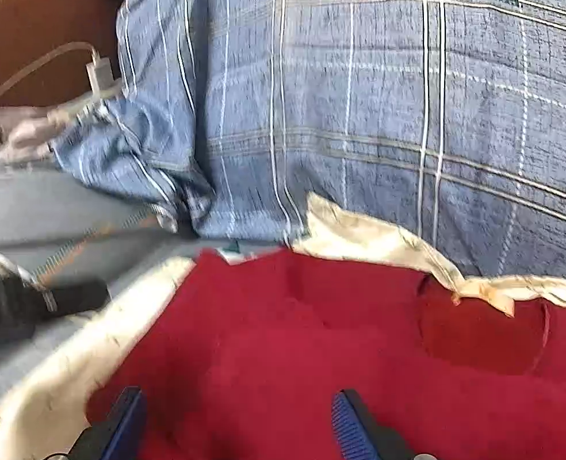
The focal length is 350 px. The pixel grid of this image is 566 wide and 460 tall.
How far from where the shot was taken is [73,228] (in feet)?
1.093

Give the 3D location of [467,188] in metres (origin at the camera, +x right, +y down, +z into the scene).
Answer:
(0.144, -0.038, 0.249)

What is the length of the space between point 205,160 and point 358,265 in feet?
0.759

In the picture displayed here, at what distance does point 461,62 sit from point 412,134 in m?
0.080

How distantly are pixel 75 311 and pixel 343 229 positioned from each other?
0.765 feet

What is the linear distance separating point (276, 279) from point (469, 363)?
140 mm

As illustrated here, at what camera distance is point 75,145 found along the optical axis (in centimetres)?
38.6

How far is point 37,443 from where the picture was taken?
0.149 m

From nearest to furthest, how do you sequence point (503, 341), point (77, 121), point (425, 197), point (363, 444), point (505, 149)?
point (363, 444) < point (503, 341) < point (505, 149) < point (425, 197) < point (77, 121)

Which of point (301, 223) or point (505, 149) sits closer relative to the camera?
point (505, 149)

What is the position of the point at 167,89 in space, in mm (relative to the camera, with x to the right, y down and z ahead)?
(-135, -180, 399)

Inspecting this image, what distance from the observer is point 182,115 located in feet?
1.252

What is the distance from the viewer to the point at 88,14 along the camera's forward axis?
474 millimetres

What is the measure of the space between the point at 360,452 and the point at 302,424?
47 millimetres

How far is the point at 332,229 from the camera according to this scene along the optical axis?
1.051ft

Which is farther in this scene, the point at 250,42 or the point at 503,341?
the point at 250,42

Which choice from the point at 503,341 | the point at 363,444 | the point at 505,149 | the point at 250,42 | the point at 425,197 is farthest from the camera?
the point at 250,42

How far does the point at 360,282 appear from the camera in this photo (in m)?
0.241

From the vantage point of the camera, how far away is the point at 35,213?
0.321 meters

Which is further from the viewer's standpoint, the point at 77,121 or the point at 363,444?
the point at 77,121

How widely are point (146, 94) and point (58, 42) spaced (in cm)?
23.5

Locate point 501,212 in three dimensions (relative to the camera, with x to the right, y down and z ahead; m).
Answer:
(0.169, -0.021, 0.236)

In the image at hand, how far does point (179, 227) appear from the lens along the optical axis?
407mm
